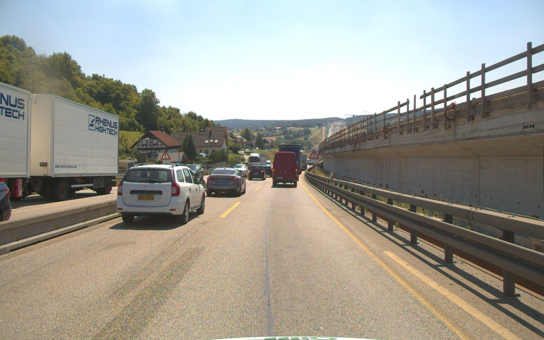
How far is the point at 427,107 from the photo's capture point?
812 inches

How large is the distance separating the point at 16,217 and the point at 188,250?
4309mm

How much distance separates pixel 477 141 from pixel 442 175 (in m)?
6.05

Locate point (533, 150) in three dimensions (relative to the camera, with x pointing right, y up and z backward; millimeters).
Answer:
(7805, 481, -13892)

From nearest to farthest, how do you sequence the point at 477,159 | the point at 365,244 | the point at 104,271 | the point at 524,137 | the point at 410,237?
the point at 104,271, the point at 365,244, the point at 410,237, the point at 524,137, the point at 477,159

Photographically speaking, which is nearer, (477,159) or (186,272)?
(186,272)

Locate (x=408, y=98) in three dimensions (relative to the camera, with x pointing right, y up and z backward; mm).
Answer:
(6789, 3368, -23422)

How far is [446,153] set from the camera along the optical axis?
68.0 ft

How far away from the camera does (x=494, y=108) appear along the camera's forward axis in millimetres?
14647

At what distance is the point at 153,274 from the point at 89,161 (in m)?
16.7

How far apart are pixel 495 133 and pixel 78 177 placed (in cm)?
1770

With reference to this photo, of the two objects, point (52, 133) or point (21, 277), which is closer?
point (21, 277)

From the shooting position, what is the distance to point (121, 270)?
672cm

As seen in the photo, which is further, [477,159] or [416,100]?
[416,100]

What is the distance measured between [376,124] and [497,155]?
14.5 metres

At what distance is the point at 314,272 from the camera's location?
6705mm

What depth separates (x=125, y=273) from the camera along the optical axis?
21.2ft

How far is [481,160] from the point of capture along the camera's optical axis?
17.8 meters

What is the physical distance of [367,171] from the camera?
1582 inches

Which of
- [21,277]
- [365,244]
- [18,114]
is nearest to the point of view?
[21,277]

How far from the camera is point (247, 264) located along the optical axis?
23.8 ft

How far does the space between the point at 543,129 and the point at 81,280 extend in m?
11.6

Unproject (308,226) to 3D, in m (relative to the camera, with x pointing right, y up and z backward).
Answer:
(0.84, -1.48, -12.03)
